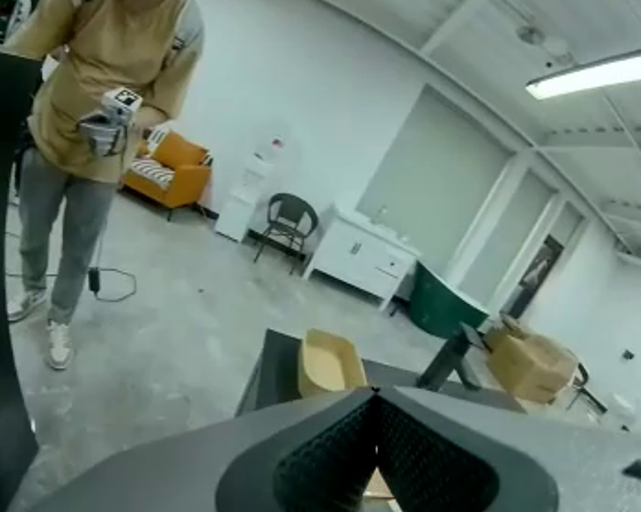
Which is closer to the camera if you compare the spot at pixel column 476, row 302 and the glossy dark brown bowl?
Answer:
Not in the image
What's the distance from my viewpoint to the spot at pixel column 319, row 59? I need it in m.
Answer:
About 2.69 metres
Where in the image do you see the tan bowl, and how far from the camera (in m)?
Answer:
column 332, row 363, 0.56 metres
